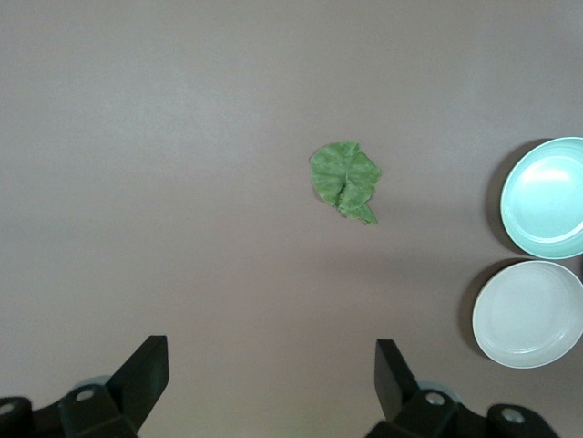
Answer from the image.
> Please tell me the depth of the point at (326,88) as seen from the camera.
556 millimeters
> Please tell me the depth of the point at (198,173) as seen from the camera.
580 millimeters
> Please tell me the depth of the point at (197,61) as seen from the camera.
548 millimeters
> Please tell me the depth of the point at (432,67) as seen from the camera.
550 millimeters
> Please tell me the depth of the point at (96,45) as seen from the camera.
544 millimeters
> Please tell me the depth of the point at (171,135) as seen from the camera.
569 millimeters
